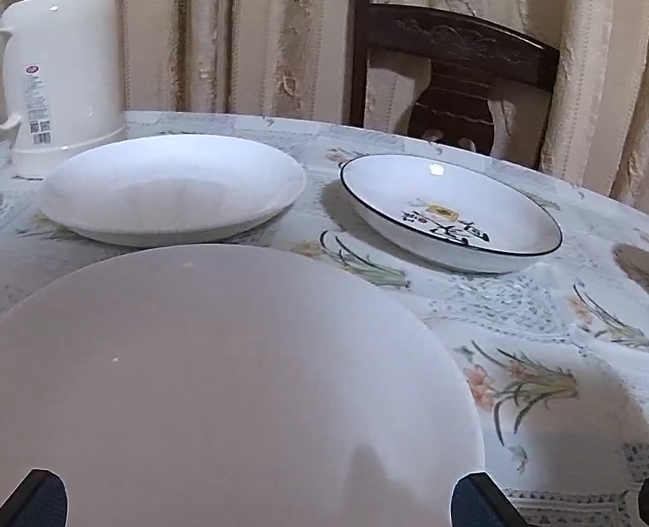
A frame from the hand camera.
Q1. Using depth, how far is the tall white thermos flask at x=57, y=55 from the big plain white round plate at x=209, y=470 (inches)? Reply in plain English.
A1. Measured point to point, the tall white thermos flask at x=57, y=55 and the big plain white round plate at x=209, y=470 are 14.8 inches apart.

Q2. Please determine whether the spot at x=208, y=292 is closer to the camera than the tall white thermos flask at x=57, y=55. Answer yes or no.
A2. Yes

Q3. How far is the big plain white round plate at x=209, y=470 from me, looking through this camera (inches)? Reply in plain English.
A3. Looking through the camera, the big plain white round plate at x=209, y=470 is about 6.0 inches away.

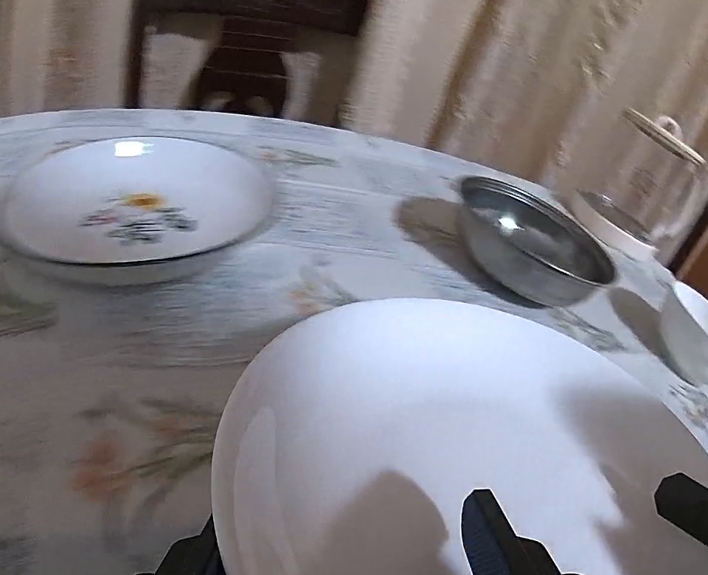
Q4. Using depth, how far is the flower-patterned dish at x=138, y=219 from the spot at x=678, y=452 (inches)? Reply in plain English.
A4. Measured point to point, the flower-patterned dish at x=138, y=219 and the spot at x=678, y=452 are 13.1 inches apart.

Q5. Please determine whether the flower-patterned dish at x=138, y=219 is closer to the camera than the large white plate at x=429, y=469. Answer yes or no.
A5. No

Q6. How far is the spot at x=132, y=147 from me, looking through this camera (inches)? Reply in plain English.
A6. Looking through the camera, the spot at x=132, y=147 is about 12.0 inches away.

